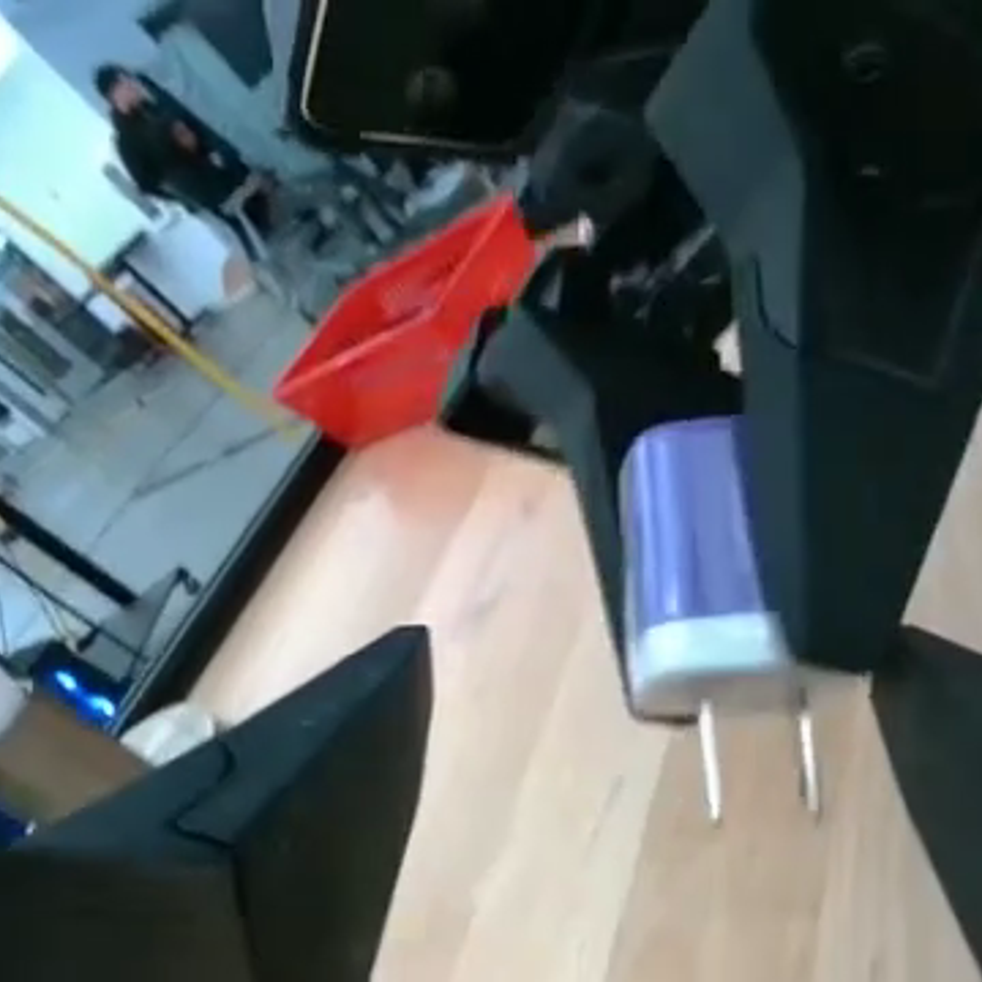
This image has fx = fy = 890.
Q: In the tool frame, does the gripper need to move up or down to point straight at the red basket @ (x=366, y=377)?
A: down
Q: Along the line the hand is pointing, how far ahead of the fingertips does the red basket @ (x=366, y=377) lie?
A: roughly 36.8 centimeters
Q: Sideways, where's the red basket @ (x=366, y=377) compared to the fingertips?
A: left: 11.6 centimeters
